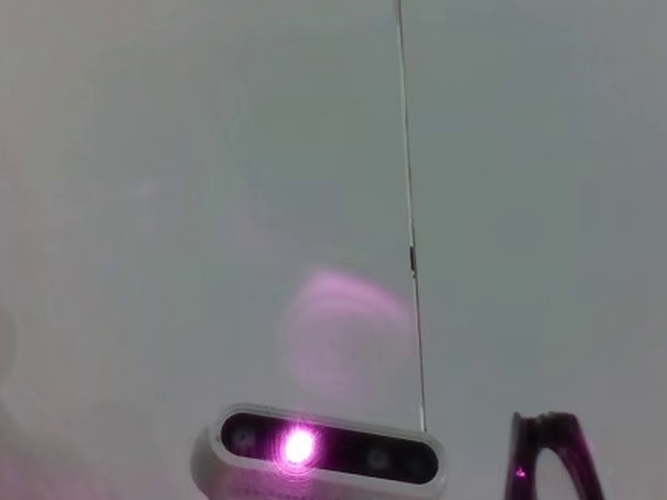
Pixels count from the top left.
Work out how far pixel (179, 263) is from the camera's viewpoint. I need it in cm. ~77.2 centimetres
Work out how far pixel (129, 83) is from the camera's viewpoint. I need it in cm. ~76.7 centimetres
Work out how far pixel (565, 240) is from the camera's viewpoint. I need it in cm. ~76.7 centimetres
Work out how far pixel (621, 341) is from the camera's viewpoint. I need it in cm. ~76.9 centimetres
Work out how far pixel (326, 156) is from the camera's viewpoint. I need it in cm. ~76.7 centimetres
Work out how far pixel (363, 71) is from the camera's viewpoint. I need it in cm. ~76.4 centimetres
